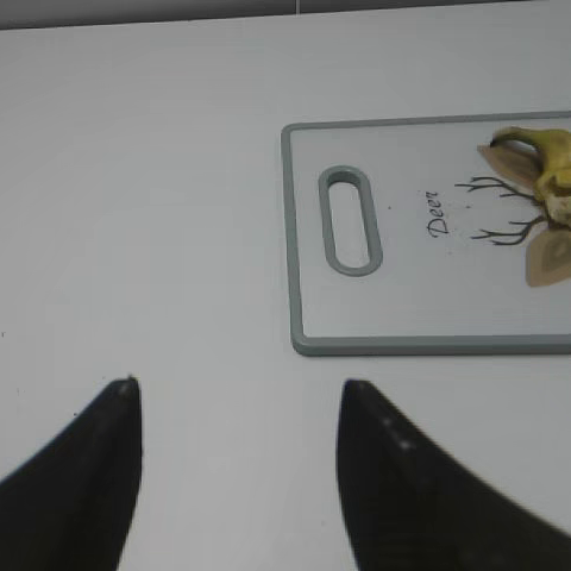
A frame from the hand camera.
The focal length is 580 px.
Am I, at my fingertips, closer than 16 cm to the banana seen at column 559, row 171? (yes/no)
no
